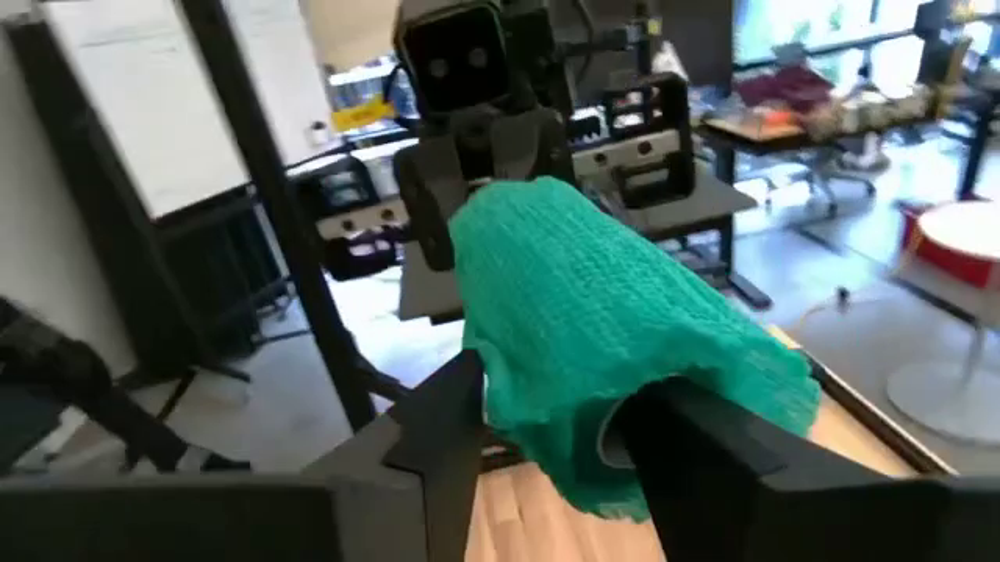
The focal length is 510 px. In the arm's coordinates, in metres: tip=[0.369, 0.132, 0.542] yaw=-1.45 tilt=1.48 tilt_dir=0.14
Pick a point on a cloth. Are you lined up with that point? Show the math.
Cloth: pixel (596, 320)
Spot straight below the gripper: (558, 367)
Gap right in the picture ≈ 0.009 m
Gap up in the picture ≈ -0.010 m, after correcting for the viewing angle (in raw pixels, the point is above the landing spot)
Picture right, in the arm's axes = (cos(yaw), sin(yaw)) = (cos(-1.45), sin(-1.45)) = (0.121, -0.993)
Picture up, in the arm's axes = (-sin(yaw), cos(yaw)) = (0.993, 0.121)
Move = gap right × picture right + gap up × picture up = 0.009 × (0.121, -0.993) + (-0.010) × (0.993, 0.121) = (-0.009, -0.010) m
New position = tip + move = (0.369, 0.132) + (-0.009, -0.010) = (0.360, 0.122) m
Length of the move = √((-0.009)² + (-0.010)²) = 0.013 m
Lined up (within 0.02 m)? 0.013 < 0.02, so yes
